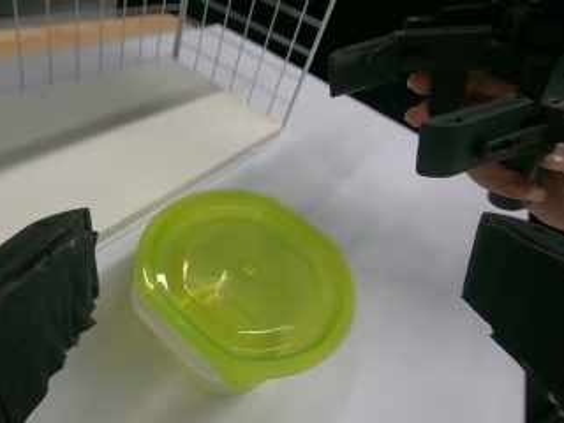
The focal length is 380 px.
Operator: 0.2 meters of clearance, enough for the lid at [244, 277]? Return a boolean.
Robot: true
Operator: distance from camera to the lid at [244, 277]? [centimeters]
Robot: approx. 18.3 centimeters
